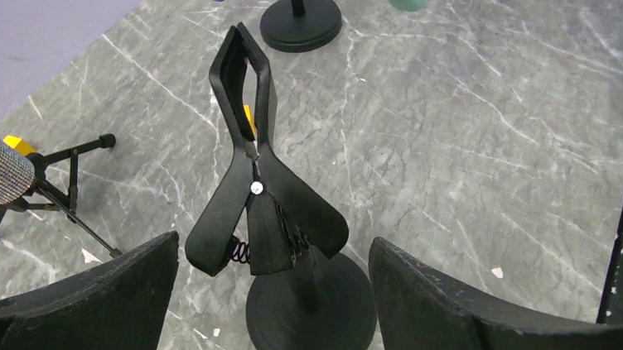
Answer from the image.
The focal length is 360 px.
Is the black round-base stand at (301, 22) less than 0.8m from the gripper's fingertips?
yes
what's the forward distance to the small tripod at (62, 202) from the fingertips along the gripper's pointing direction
That'd be 0.147m.
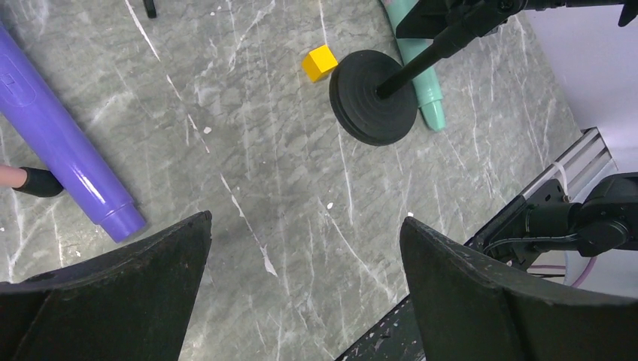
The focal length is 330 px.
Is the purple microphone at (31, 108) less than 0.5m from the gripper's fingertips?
yes
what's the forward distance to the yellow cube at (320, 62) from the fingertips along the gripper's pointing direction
That'd be 0.229m.
